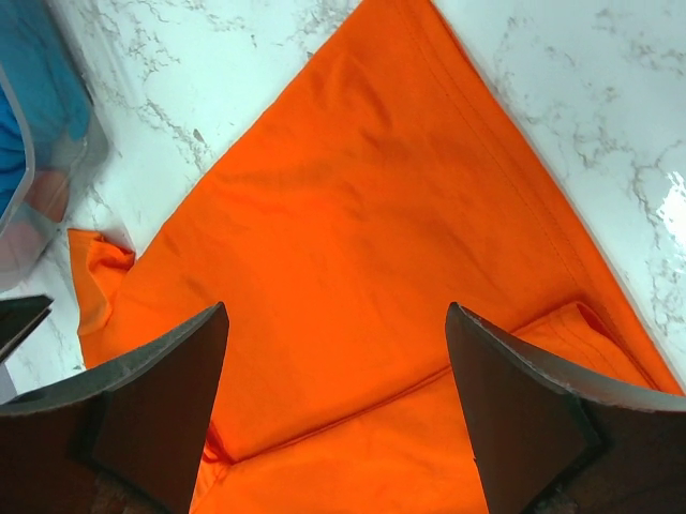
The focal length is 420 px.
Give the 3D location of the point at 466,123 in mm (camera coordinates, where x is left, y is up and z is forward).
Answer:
(-68, 73, 225)

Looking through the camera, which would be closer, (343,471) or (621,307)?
(621,307)

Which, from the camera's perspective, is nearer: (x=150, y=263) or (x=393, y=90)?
(x=393, y=90)

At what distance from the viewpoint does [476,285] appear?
0.787ft

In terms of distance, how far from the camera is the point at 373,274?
276 mm

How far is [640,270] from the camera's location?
0.648 ft

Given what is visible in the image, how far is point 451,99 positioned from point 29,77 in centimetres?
37.8

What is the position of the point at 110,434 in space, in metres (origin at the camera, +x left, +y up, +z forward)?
(0.041, -0.031, 0.074)

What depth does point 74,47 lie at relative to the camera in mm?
418

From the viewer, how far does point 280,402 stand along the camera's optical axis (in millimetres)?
351

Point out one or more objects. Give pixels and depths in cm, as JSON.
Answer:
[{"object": "orange t-shirt", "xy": [354, 214], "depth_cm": 27.5}]

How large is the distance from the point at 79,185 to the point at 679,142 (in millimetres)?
530

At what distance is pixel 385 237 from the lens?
0.27 m

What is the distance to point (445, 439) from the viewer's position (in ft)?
0.89

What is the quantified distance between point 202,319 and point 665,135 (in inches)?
8.13

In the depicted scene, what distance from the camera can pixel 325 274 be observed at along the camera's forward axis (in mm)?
298

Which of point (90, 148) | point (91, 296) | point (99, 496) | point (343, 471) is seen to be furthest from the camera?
point (91, 296)

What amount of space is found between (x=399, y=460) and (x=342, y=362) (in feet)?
0.26
